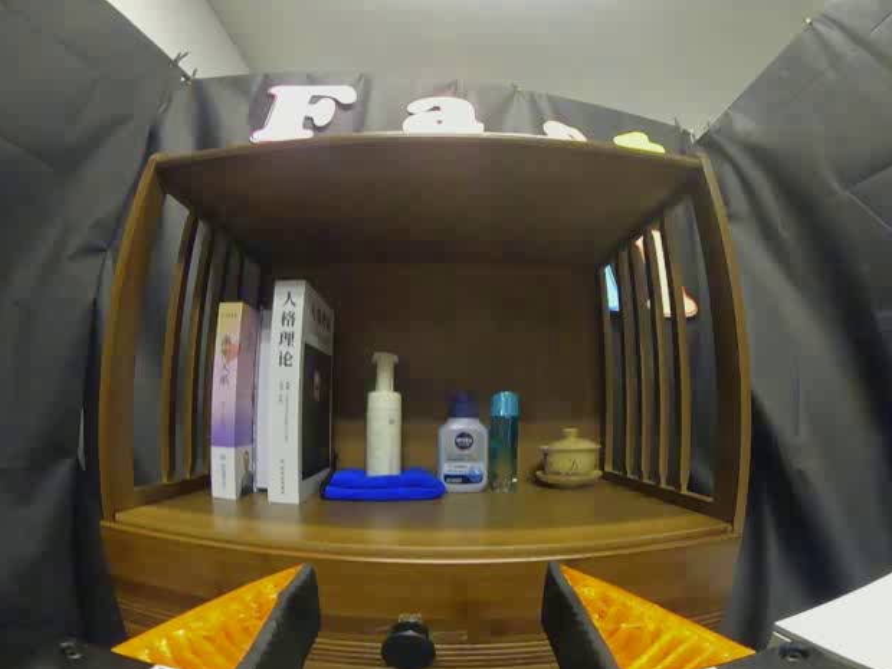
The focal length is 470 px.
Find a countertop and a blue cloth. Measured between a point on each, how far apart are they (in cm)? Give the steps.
Countertop: pixel (520, 520), depth ≈ 41.2 cm
Blue cloth: pixel (384, 482), depth ≈ 50.6 cm
Gap in the image plane ≈ 13.6 cm
Depth gap = 50.6 − 41.2 = 9.4 cm
Total distance = √(gap in the image plane² + depth gap²) = √(13.6² + 9.4²) = 16.5 cm
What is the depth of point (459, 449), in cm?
56.4
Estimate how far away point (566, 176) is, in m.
0.416
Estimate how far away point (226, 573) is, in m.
0.306
